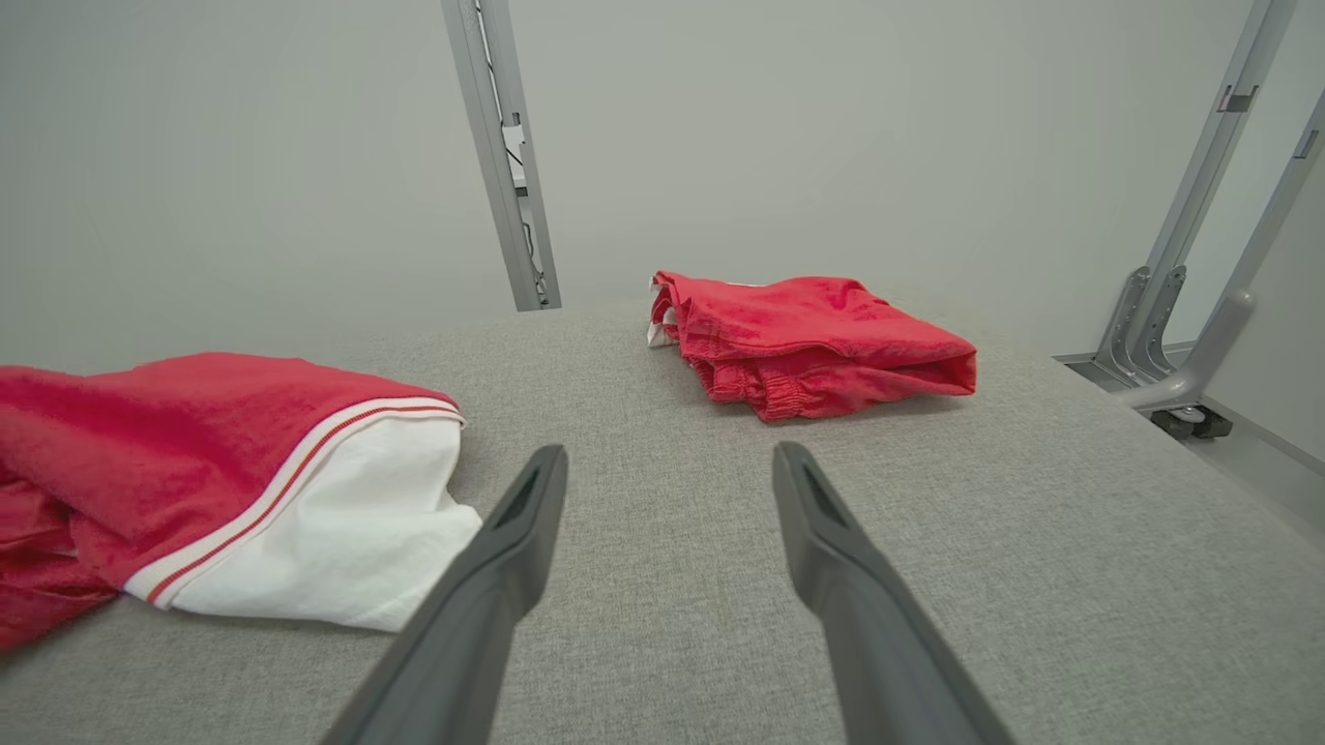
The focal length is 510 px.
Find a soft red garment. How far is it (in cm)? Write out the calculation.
Pixel: (798, 345)
Edge pixels: (679, 345), (974, 354)
Size in pixels = √((974 - 679)² + (354 - 345)²) = 295 px
Actual size ≈ 16.3 cm
Distance from the camera = focal length × actual size / size in pixels = 510 × 16.3 / 295 = 28.2 cm
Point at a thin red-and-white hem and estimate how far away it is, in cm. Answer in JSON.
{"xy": [158, 580], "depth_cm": 18.4}
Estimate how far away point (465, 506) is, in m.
0.220
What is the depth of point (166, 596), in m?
0.184
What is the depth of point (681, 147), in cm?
68.6
